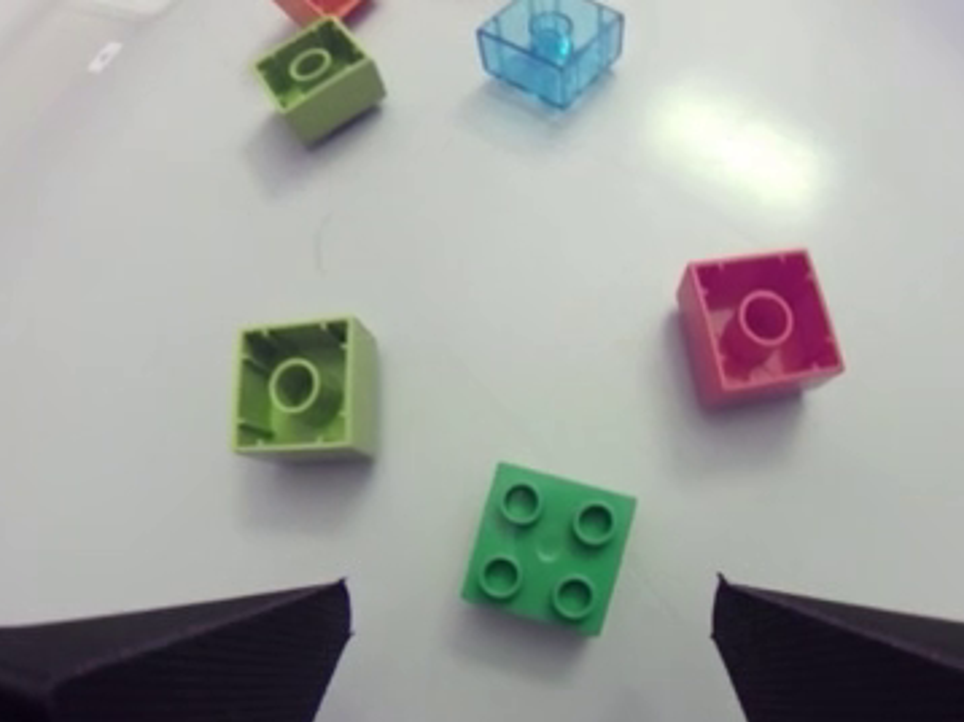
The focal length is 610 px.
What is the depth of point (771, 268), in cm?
13.4
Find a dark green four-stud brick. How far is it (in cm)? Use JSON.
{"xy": [556, 548], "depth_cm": 12.9}
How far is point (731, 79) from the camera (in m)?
0.166
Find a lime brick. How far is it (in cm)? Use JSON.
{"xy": [300, 386], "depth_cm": 14.4}
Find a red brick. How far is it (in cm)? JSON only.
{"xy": [760, 321], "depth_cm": 13.7}
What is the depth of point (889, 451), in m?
0.145
